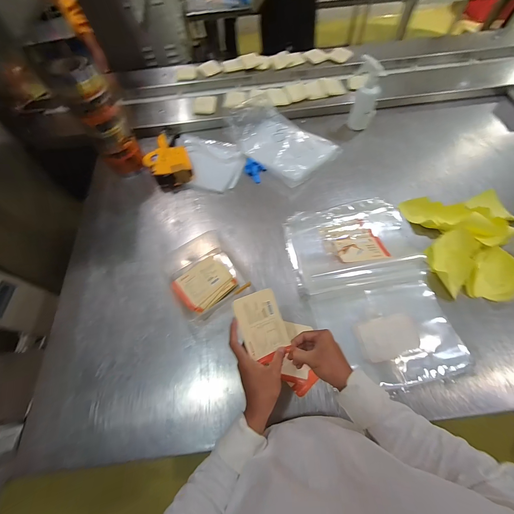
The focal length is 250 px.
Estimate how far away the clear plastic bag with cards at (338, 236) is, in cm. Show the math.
Edge pixels: (288, 254), (416, 236)
Physical size ~ 36.3 cm
Apparent size = sqrt((416 - 288)**2 + (254 - 236)**2) = 129 px
Distance = focal length * physical size / apparent size = 250 * 36.3 / 129 = 70.3 cm
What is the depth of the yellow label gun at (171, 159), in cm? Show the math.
Edge pixels: (158, 135), (189, 182)
Physical size ~ 19.6 cm
Apparent size = sqrt((189 - 158)**2 + (182 - 135)**2) = 56 px
Distance = focal length * physical size / apparent size = 250 * 19.6 / 56 = 87.5 cm
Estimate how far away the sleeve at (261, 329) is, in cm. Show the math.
Edge pixels: (249, 294), (271, 353)
Physical size ~ 11.9 cm
Apparent size = sqrt((271 - 249)**2 + (353 - 294)**2) = 63 px
Distance = focal length * physical size / apparent size = 250 * 11.9 / 63 = 47.2 cm
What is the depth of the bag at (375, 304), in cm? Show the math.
Edge pixels: (308, 298), (471, 364)
Physical size ~ 41.7 cm
Apparent size = sqrt((471 - 308)**2 + (364 - 298)**2) = 176 px
Distance = focal length * physical size / apparent size = 250 * 41.7 / 176 = 59.2 cm
